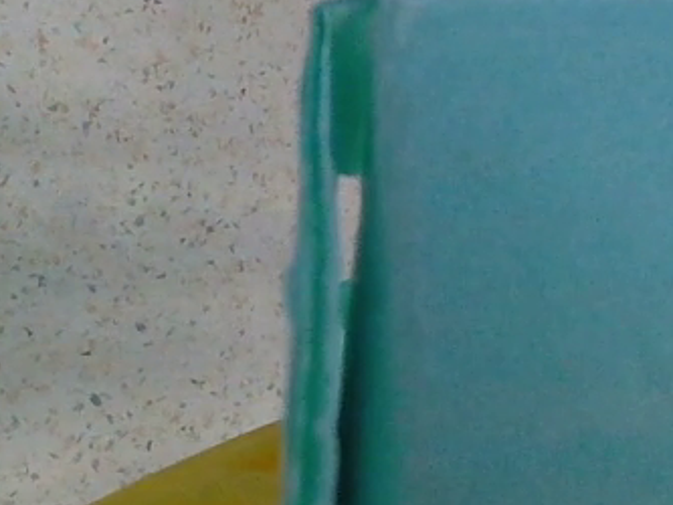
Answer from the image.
If I drew a straight line from the surface at (x=57, y=17) to the surface at (x=285, y=148), how long would it be?

101 millimeters

In the actual world, the surface at (x=235, y=67) is how far from the surface at (x=279, y=259)?

76 millimeters

Find the depth of the surface at (x=279, y=259).

304 millimeters

Do you think the surface at (x=213, y=277) or the surface at (x=57, y=17) is closer to the camera?

the surface at (x=57, y=17)

The surface at (x=285, y=148) or the surface at (x=87, y=122), farther from camera?

the surface at (x=285, y=148)

What's the range from the camera to the surface at (x=235, y=67)?

271 millimeters

So how far is the surface at (x=213, y=277) from the surface at (x=87, y=122)?

74 millimeters

For this image, determine the depth of the surface at (x=49, y=192).

229 millimeters

